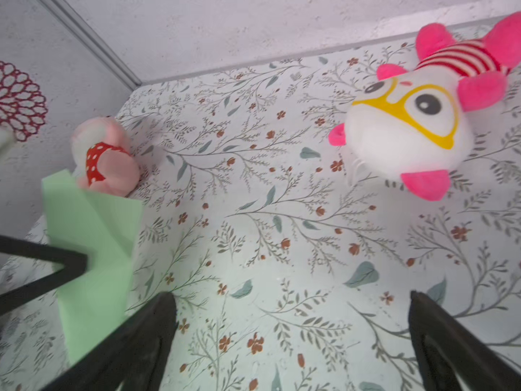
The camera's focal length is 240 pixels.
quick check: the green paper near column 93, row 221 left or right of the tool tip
Left
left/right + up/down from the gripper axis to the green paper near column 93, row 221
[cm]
Left 17 cm, down 5 cm
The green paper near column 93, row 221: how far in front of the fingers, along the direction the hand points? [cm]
About 11 cm
